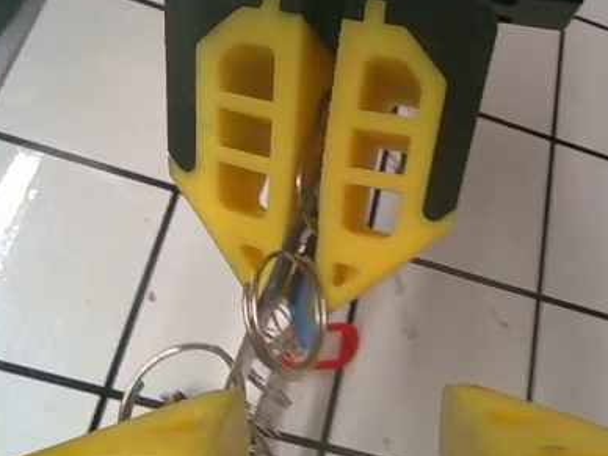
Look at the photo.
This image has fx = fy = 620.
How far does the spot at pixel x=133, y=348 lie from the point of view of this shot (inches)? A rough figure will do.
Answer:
~11in
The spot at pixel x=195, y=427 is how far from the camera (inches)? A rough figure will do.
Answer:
~3in
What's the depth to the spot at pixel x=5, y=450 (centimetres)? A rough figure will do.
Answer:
~26cm
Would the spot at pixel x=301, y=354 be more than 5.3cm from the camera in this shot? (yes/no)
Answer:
yes
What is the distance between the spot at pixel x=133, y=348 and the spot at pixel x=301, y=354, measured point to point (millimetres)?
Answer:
~180mm
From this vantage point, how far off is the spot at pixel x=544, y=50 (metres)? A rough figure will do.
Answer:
~0.39m
